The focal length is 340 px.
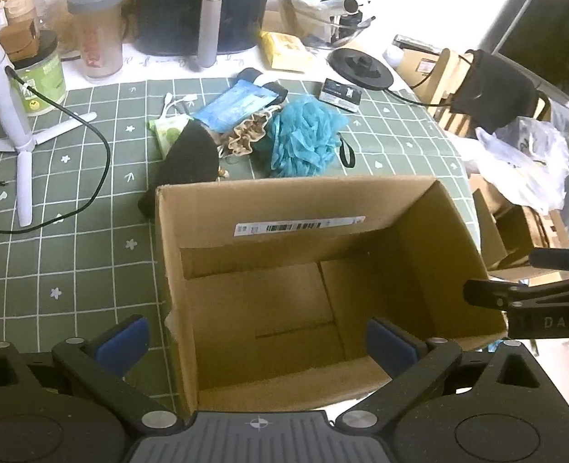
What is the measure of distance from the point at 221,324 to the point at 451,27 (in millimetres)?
1263

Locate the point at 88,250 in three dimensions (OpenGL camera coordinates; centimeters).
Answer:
(-22.9, -2.2, -34.8)

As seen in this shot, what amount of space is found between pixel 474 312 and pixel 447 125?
692 millimetres

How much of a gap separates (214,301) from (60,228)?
0.215 metres

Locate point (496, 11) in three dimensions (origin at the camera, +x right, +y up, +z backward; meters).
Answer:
(0.826, 0.831, -0.889)

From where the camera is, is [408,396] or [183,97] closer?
[408,396]

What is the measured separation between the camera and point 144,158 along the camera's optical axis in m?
0.432

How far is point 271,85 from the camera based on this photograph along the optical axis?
20.79 inches

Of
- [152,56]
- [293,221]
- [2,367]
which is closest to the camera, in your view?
[2,367]

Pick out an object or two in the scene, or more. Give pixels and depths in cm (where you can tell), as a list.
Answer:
- brown frilly scrunchie (245, 140): 41.5 cm
- teal mesh bath sponge (305, 138)
- black cloth (188, 158): 37.4 cm
- blue packet (236, 103): 49.4 cm

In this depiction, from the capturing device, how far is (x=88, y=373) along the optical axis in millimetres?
72

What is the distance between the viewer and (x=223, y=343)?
13.27 inches

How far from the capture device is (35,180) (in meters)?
0.369

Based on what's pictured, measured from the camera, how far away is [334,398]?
0.629ft

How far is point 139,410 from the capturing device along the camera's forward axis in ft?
0.197

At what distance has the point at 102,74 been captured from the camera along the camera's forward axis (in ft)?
1.557

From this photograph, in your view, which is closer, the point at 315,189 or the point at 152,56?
the point at 315,189

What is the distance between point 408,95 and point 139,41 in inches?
22.74
